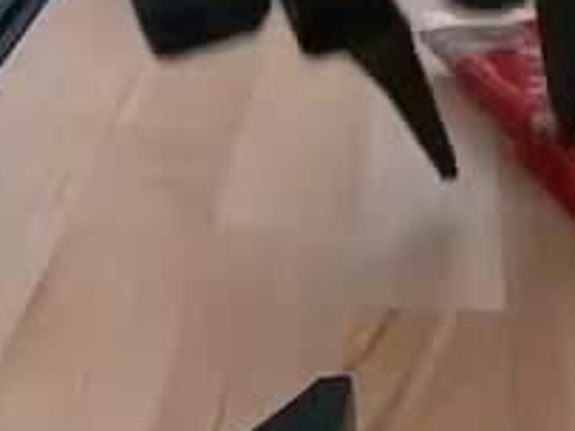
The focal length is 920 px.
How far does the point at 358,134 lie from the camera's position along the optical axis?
1.093 feet

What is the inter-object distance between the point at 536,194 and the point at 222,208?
10.3 cm

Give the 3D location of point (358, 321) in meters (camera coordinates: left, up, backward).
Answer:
(-0.021, -0.030, -0.260)

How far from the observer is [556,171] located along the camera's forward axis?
29.2 cm

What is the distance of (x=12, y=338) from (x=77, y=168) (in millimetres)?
79

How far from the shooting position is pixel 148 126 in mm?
344

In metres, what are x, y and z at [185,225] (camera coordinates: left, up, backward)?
(0.031, -0.003, -0.298)

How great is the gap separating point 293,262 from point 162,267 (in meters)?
0.039

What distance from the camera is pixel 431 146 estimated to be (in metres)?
0.283

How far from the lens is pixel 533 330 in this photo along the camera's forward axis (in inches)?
9.90

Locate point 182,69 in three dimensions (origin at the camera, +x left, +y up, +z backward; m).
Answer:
(0.039, 0.057, -0.375)

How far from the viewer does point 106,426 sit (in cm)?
23.7

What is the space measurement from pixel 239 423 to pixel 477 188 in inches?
4.71

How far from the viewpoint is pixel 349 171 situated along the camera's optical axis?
0.315m

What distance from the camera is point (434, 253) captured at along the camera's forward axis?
0.279 meters

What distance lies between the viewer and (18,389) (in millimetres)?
250
